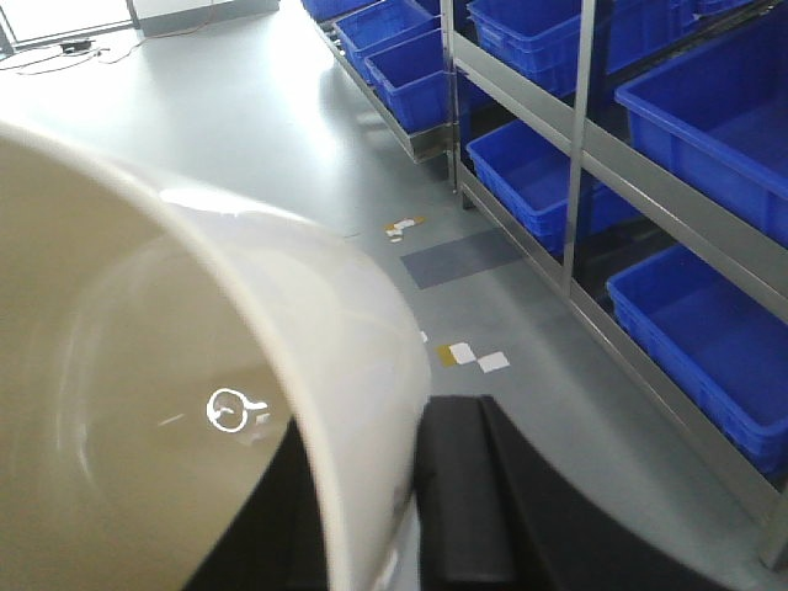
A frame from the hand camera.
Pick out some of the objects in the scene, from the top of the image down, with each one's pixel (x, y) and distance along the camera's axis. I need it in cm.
blue plastic bin: [377, 27], 255.6 cm
blue plastic bin: [537, 38], 127.2 cm
blue plastic bin: [410, 78], 220.3 cm
blue plastic bin: [714, 116], 108.1 cm
gray metal shelf rack: [421, 147], 201.1 cm
blue plastic bin: [528, 175], 179.6 cm
gray metal shelf rack: [749, 259], 88.4 cm
blue plastic bin: [729, 353], 119.2 cm

